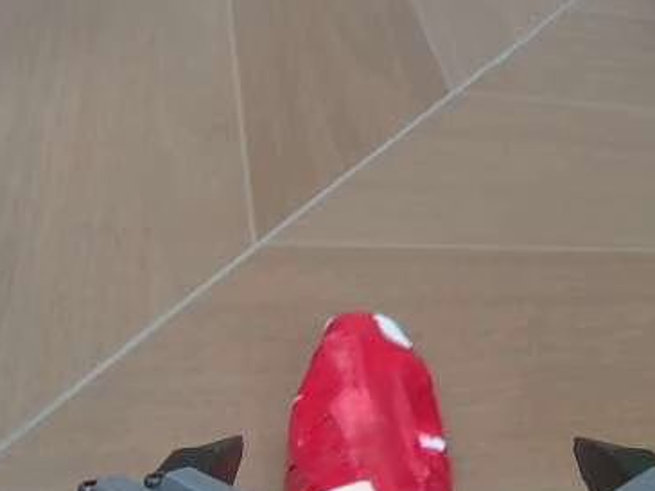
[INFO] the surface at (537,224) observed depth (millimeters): 392
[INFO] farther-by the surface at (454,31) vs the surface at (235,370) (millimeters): 235
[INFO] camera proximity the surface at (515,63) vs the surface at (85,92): surface at (85,92)
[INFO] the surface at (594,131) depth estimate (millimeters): 471
